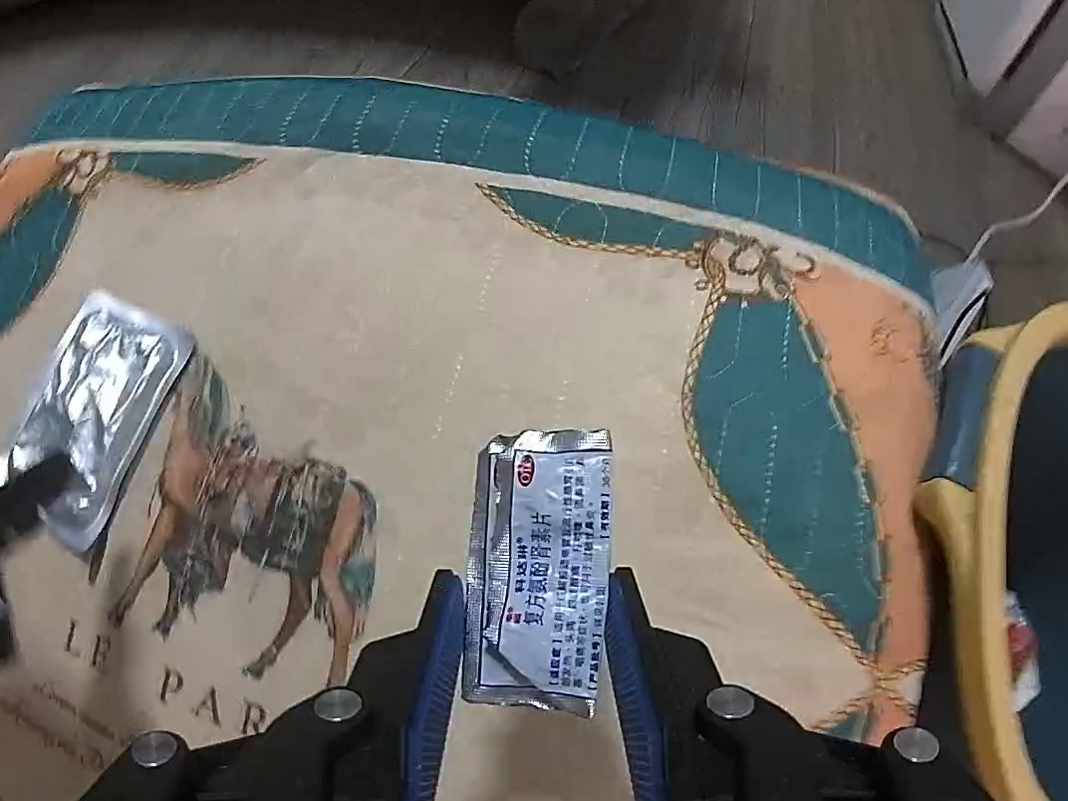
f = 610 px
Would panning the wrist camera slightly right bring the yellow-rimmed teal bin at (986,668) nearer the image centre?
Yes.
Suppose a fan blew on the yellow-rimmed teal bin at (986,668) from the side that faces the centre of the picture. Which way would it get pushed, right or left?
Right.
